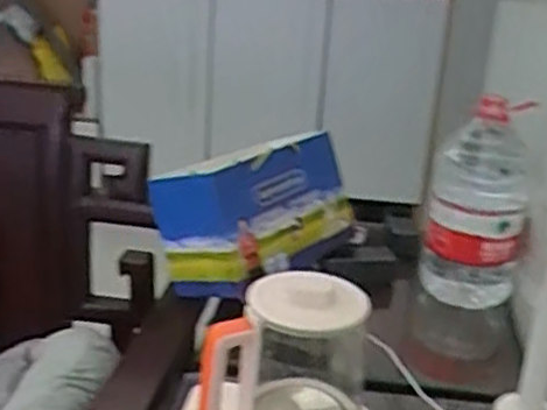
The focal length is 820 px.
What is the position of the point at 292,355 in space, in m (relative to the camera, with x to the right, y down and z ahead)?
(0.025, 0.201, 1.083)

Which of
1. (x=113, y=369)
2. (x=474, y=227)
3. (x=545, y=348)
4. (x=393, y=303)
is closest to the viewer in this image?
(x=545, y=348)

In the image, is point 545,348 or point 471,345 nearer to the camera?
point 545,348

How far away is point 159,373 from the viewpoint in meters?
1.145

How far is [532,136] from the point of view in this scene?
51.55 inches

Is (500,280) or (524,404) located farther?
(500,280)

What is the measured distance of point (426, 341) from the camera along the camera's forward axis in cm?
139.5

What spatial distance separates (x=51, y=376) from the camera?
1.122m

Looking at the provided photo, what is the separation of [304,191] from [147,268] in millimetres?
304

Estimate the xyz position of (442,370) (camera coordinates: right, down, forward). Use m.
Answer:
(0.289, 0.284, 1.385)

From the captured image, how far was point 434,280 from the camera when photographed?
1.393 meters

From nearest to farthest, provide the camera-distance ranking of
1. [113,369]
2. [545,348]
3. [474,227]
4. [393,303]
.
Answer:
[545,348] < [113,369] < [474,227] < [393,303]

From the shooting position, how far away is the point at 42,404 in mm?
1027

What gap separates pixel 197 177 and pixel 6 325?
0.440 metres

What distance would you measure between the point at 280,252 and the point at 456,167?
33.0 cm

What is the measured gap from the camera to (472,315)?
1.381m

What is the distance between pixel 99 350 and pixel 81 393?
0.103 meters

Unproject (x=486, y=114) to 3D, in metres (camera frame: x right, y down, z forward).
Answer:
(0.338, -0.143, 1.293)

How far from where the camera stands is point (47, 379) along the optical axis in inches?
43.96

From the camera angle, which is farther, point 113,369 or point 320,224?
point 320,224

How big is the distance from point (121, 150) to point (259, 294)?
0.515 metres

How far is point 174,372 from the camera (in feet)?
3.739

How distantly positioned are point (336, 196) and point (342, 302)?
0.532 m
